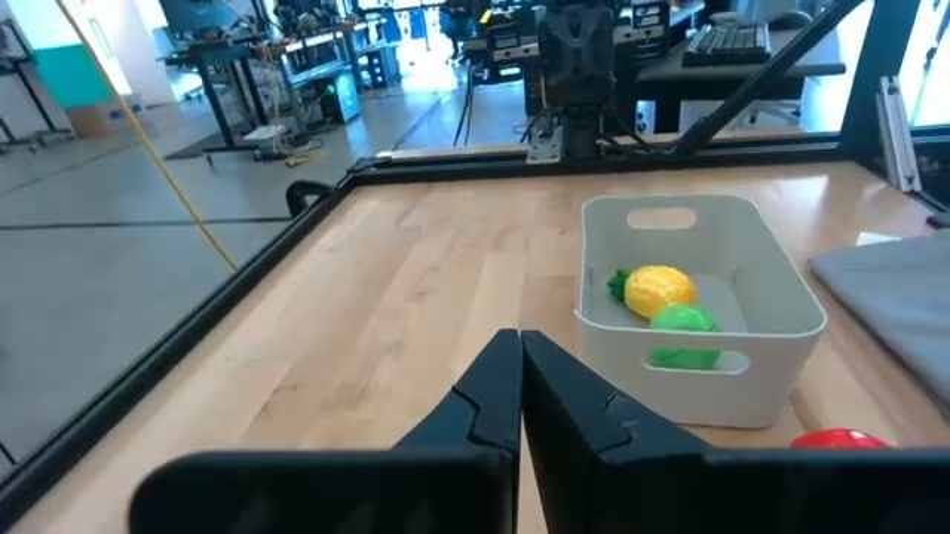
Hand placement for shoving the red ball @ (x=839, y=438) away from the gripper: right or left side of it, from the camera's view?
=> Left
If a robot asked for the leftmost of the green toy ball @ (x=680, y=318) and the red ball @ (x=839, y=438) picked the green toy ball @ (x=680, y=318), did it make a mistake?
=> No
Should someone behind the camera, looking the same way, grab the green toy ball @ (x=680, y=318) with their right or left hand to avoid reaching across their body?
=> Right
